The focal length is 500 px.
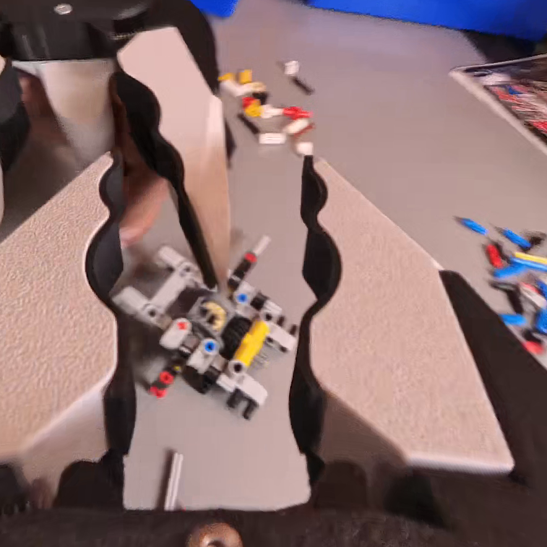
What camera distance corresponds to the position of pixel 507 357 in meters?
0.082

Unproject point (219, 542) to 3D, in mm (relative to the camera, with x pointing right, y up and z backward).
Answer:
(-6, -27, -56)

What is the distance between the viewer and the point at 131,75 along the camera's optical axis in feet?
0.514

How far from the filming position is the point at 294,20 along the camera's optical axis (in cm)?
48.5

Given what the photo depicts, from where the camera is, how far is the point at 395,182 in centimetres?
37.3

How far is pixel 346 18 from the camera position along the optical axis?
0.510 metres

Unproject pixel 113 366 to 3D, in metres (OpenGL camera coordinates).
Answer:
(-0.024, -0.013, -0.073)

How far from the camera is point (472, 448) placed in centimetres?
7.0

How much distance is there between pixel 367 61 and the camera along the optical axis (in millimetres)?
464

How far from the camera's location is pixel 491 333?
0.280ft
